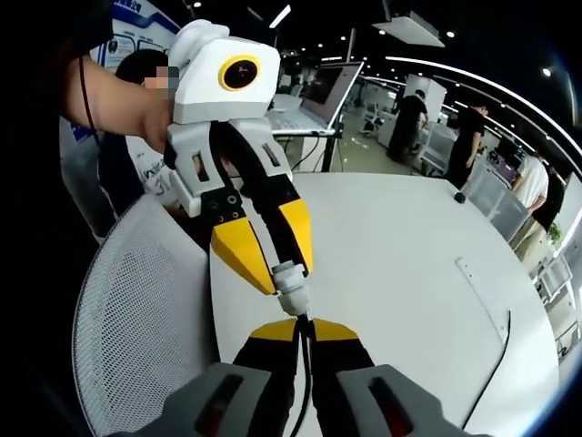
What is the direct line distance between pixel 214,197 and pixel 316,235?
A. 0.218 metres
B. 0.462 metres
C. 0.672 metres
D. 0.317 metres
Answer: D
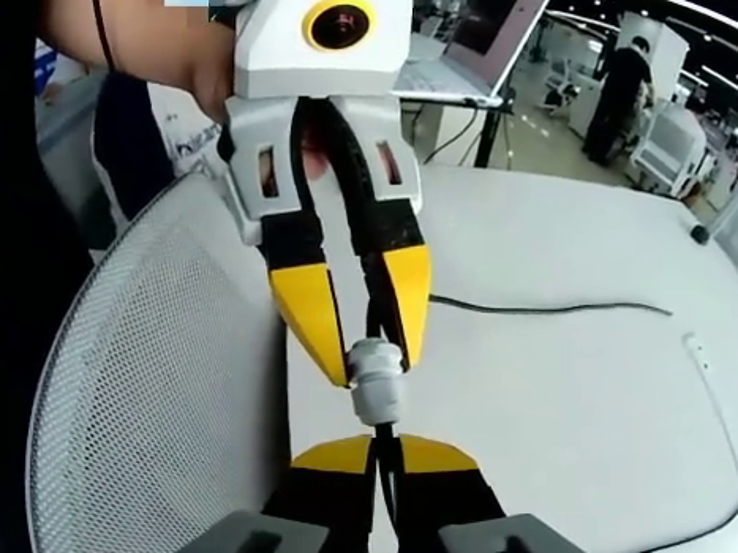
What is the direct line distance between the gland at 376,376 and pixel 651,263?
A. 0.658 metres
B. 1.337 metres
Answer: A
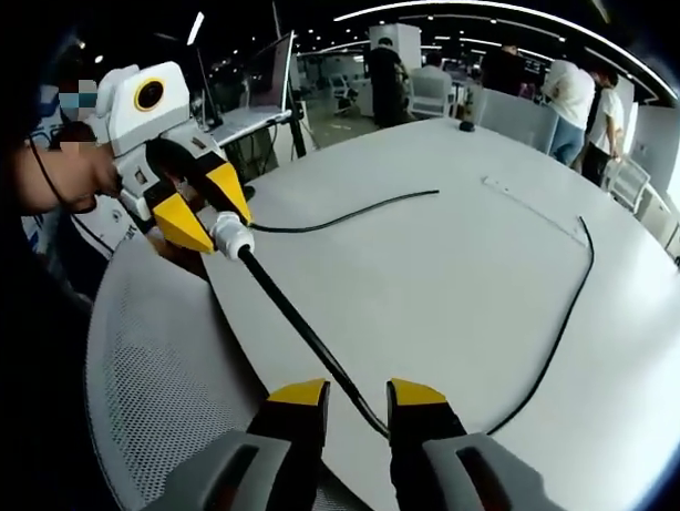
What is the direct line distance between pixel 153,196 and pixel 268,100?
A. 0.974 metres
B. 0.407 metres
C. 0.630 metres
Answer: C
